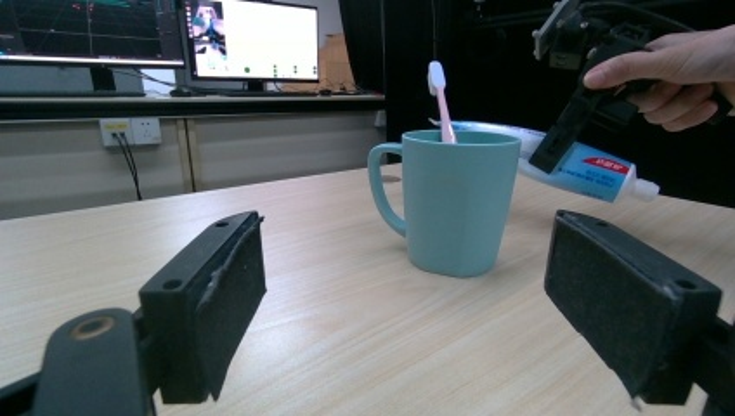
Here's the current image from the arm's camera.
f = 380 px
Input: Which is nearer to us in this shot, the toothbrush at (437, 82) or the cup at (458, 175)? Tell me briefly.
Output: The cup sits closer.
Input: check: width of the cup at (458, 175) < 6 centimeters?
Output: No
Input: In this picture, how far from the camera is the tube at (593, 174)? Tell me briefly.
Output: The tube at (593, 174) sits about 32.9 centimeters away.
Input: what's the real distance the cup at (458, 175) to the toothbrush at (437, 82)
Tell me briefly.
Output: I get 12.0 centimeters.
